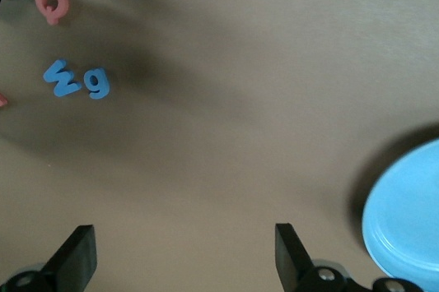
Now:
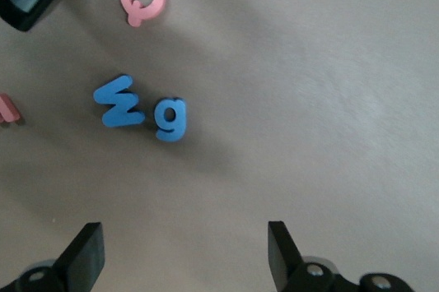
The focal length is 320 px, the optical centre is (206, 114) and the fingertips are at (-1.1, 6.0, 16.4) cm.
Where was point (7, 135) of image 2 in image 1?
[4, 114]
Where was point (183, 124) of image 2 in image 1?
[104, 84]
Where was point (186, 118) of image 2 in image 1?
[106, 80]
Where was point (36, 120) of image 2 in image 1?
[18, 101]
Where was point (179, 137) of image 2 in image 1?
[106, 93]
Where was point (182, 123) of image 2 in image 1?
[103, 84]
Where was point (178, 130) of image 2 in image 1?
[102, 89]
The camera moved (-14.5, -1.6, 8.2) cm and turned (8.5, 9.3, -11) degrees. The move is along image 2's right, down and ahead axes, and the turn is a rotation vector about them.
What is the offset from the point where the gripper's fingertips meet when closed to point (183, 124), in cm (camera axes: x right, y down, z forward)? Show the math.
Same point in image 1: (104, 84)
Lens distortion: small
With the camera's turn undone = (104, 84) rotated by (-8.5, -9.3, 11) degrees = (48, 106)
Shift in x = 48 - 183 = -135 px
Pixels from centre = 48 - 206 = -158 px
Depth = (focal length · move right - pixels from centre · move ahead) / shift = (320 · (-14.5) - (-158) · 8.2) / (-135) = (-4640 - (-1295.6)) / (-135) = -3344.4 / (-135) = 24.8 cm
Right of the camera = (x - centre x) · depth / focal length = (183 - 206) · 24.8 / 320 = -1.8 cm
Down from the camera = (y - centre y) · depth / focal length = (124 - 114) · 24.8 / 320 = 0.8 cm
Offset = (right, down, depth) - fingertips = (-1.8, 0.8, 24.8) - (-1.1, 6.0, 16.4) = (-0.7, -5.2, 8.4) cm
Between the fingers? no
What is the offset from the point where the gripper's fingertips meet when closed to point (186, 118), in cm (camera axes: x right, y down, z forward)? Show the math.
Same point in image 1: (106, 80)
Lens distortion: small
With the camera's turn undone = (106, 80) rotated by (-8.5, -9.3, 11) degrees = (51, 102)
Shift in x = 51 - 186 = -135 px
Pixels from centre = 51 - 206 = -155 px
Depth = (focal length · move right - pixels from centre · move ahead) / shift = (320 · (-14.5) - (-155) · 8.2) / (-135) = (-4640 - (-1271)) / (-135) = -3369 / (-135) = 25.0 cm
Right of the camera = (x - centre x) · depth / focal length = (186 - 206) · 25.0 / 320 = -1.6 cm
Down from the camera = (y - centre y) · depth / focal length = (118 - 114) · 25.0 / 320 = 0.3 cm
Offset = (right, down, depth) - fingertips = (-1.6, 0.3, 25.0) - (-1.1, 6.0, 16.4) = (-0.5, -5.7, 8.6) cm
Between the fingers? no
